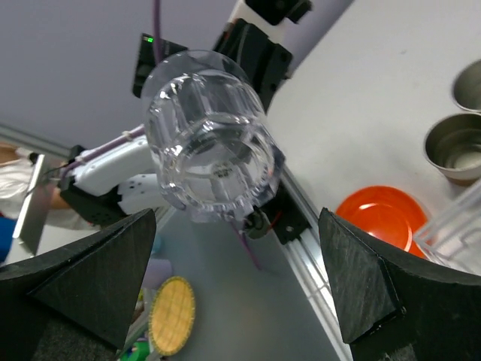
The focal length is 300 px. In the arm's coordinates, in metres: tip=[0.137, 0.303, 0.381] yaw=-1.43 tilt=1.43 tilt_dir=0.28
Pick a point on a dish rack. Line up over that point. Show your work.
Dish rack: pixel (448, 240)
Going straight down, the gripper lands at: (446, 291)
Error right in the picture: about 0.020 m
Error up in the picture: about 0.063 m
Picture right, in the arm's axes = (cos(yaw), sin(yaw)) = (cos(-1.43), sin(-1.43)) = (0.140, -0.990)
Picture up, in the arm's axes = (-sin(yaw), cos(yaw)) = (0.990, 0.140)
Move = error right * picture right + error up * picture up = 0.020 * (0.140, -0.990) + 0.063 * (0.990, 0.140) = (0.065, -0.011) m
Target = tip + move = (0.137, 0.303) + (0.065, -0.011) = (0.202, 0.292) m
Distance to move = sqrt(0.065^2 + (-0.011)^2) = 0.066 m
Lined up to begin with (within 0.02 m)? 0.066 >= 0.02, so no
